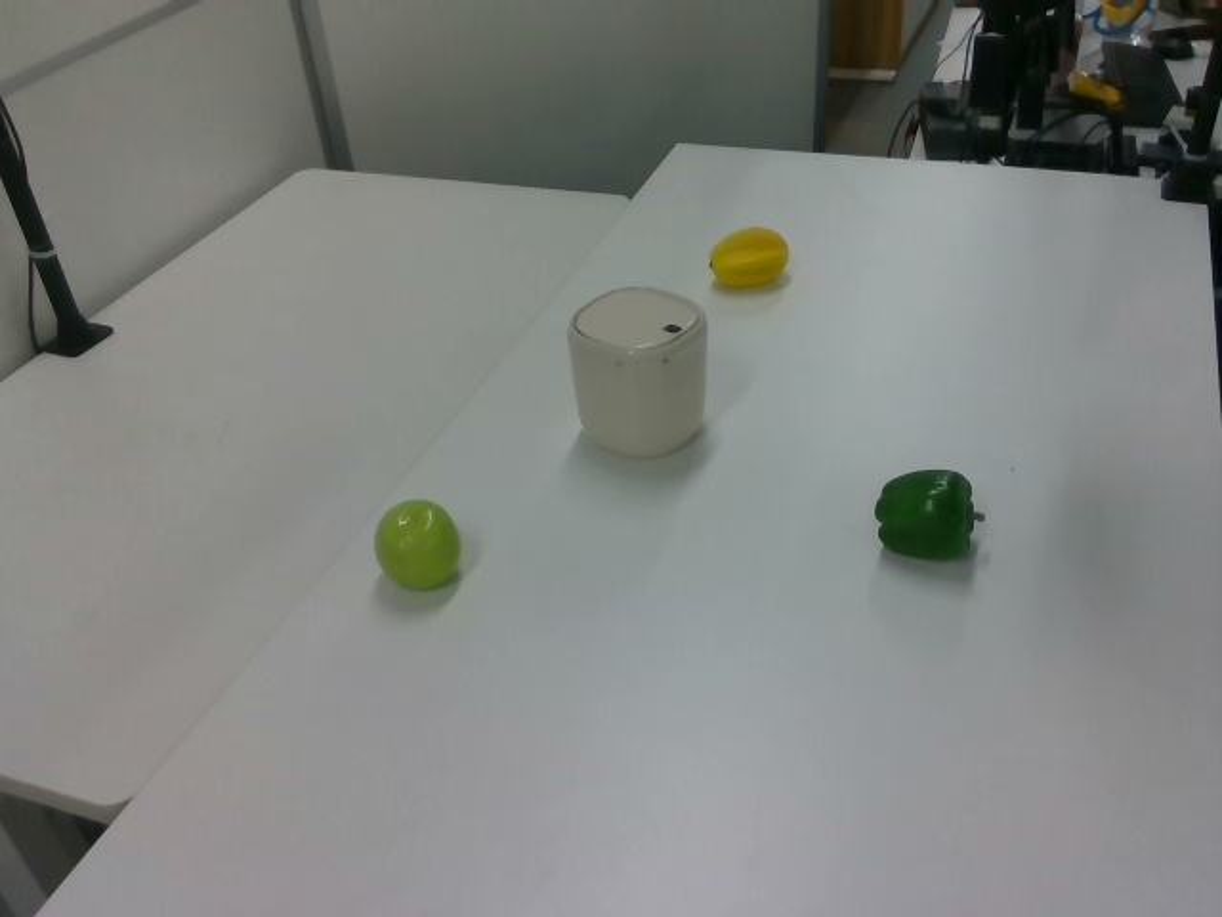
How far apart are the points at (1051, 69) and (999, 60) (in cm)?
13.7
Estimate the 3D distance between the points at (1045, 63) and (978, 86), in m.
0.097
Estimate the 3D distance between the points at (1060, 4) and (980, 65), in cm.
8.2
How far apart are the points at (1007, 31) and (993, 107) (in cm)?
6.5
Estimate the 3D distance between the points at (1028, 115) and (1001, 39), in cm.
14.0
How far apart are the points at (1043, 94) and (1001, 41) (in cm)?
13.0
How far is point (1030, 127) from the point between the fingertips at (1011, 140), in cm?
4.3
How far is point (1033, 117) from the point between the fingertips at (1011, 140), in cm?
4.5
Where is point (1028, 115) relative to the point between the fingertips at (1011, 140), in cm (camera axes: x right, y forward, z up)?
2.4, 2.4, 2.9
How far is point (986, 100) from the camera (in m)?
0.958
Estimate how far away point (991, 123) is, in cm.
98.6
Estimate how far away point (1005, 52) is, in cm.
93.8
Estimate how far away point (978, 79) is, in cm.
95.4
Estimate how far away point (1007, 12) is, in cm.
95.0
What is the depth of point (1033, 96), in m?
1.046
